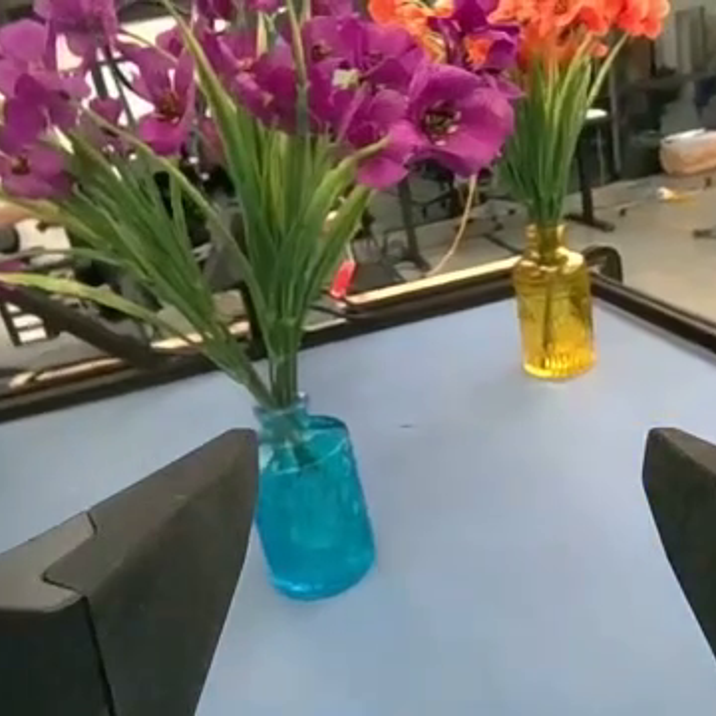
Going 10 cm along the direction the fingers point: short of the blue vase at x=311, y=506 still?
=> yes
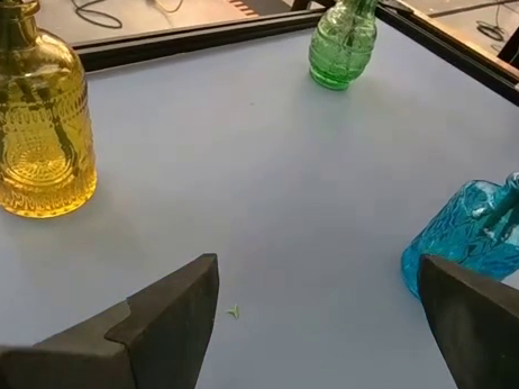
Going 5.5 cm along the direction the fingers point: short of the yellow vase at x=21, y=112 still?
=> yes
